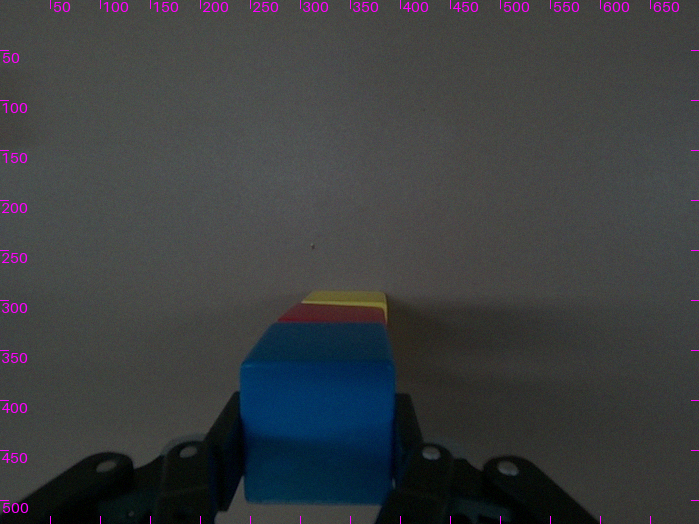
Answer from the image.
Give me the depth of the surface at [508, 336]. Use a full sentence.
From the look of it, the surface at [508, 336] is 0.280 m from the camera.
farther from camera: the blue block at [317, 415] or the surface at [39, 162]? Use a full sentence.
Looking at the blue block at [317, 415] and the surface at [39, 162], the one further back is the surface at [39, 162].
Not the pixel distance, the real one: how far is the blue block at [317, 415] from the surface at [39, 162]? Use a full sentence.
Going straight from the blue block at [317, 415] to the surface at [39, 162] covers 0.285 m.
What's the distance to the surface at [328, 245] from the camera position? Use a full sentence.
The range from the camera to the surface at [328, 245] is 0.283 m.
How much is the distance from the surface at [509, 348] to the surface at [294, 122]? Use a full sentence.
A straight line from the surface at [509, 348] to the surface at [294, 122] would be 0.207 m long.
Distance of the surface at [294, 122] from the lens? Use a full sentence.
The camera sees the surface at [294, 122] at a depth of 0.278 m.
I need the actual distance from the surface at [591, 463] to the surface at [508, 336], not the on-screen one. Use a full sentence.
The surface at [591, 463] and the surface at [508, 336] sit about 0.104 m from each other.
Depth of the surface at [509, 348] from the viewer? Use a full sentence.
The surface at [509, 348] appears at a camera distance of 0.280 m.
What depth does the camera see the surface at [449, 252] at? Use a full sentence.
The image puts the surface at [449, 252] at a depth of 0.279 m.
